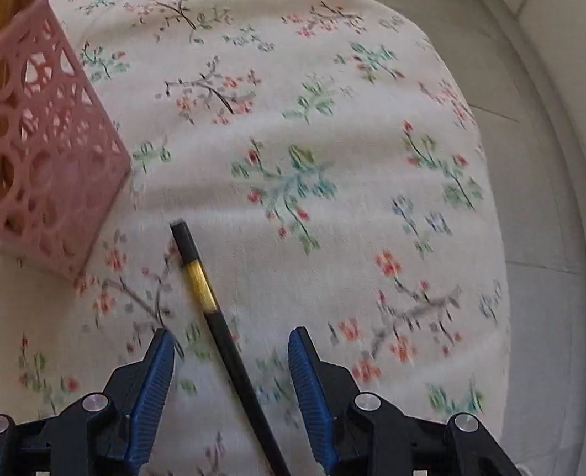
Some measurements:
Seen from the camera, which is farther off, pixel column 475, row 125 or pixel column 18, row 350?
pixel column 475, row 125

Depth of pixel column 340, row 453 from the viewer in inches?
2.6

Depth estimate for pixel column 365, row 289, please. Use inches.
5.4

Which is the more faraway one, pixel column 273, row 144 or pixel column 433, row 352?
pixel column 273, row 144

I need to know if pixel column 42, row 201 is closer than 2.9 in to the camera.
no

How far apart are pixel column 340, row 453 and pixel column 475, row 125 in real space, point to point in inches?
7.8

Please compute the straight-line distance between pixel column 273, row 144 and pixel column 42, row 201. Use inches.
4.1

